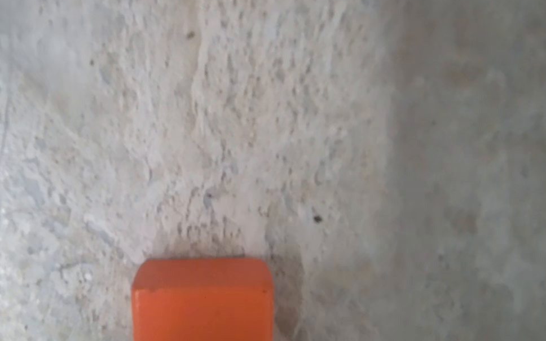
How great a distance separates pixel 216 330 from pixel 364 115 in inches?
2.19

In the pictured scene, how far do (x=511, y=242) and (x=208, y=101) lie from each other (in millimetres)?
84

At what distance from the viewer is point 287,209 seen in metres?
0.09

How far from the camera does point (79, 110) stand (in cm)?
7.8

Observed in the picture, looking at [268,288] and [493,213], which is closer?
[268,288]

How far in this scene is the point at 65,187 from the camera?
80 millimetres

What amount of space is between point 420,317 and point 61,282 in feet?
0.30

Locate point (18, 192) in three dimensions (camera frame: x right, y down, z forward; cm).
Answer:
(-5.8, 0.5, 7.8)

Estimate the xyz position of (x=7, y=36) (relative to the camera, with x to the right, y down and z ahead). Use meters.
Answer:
(-0.056, -0.026, 0.072)

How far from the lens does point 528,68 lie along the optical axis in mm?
100

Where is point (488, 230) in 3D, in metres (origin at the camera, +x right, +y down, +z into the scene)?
(0.053, 0.015, 0.107)

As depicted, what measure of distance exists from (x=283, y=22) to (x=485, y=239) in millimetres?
72

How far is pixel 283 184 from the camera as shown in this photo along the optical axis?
0.301ft

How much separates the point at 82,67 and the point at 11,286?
5.2 centimetres

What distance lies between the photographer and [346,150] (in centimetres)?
9.4

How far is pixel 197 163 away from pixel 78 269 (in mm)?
38

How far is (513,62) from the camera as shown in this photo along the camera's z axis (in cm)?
9.8

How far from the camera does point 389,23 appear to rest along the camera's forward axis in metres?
0.09

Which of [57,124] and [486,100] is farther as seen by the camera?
[486,100]

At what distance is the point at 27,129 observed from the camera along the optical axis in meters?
0.08
